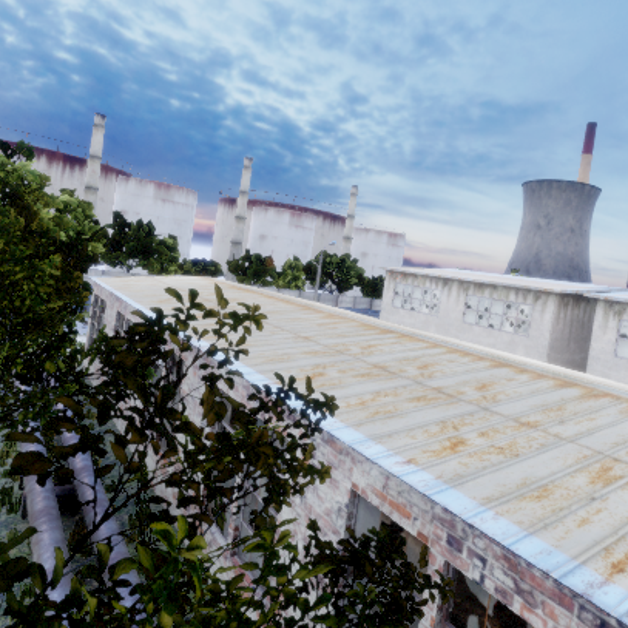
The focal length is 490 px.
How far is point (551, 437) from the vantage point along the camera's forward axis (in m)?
7.56

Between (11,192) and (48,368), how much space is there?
22.6 metres

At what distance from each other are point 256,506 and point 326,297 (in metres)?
53.8

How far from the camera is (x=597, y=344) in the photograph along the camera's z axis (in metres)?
25.8

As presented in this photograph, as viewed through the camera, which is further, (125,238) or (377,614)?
(125,238)

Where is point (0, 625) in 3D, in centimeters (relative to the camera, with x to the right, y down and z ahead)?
(-576, 580, 1043)

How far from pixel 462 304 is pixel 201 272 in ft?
129

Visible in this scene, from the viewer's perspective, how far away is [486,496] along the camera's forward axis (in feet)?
19.2

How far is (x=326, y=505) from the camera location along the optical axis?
816 centimetres

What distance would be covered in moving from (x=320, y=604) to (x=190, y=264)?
64264 millimetres

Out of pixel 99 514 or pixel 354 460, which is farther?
pixel 99 514

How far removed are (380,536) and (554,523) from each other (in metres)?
1.92

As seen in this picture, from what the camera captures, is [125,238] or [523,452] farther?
[125,238]

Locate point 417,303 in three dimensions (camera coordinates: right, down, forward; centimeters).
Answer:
(959, -99, 4425)

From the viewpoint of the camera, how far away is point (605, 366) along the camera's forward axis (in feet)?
83.3

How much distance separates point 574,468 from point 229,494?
17.4 ft

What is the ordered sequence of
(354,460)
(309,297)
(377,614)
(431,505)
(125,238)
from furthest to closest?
(309,297)
(125,238)
(354,460)
(431,505)
(377,614)

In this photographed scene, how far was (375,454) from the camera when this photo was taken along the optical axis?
699 centimetres

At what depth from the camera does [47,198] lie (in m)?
29.7

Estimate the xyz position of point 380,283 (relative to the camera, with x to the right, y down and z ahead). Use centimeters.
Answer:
(1045, -475, 7475)

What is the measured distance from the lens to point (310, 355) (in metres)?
12.5

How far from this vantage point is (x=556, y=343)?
94.9 feet

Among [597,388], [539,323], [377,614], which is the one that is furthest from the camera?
[539,323]
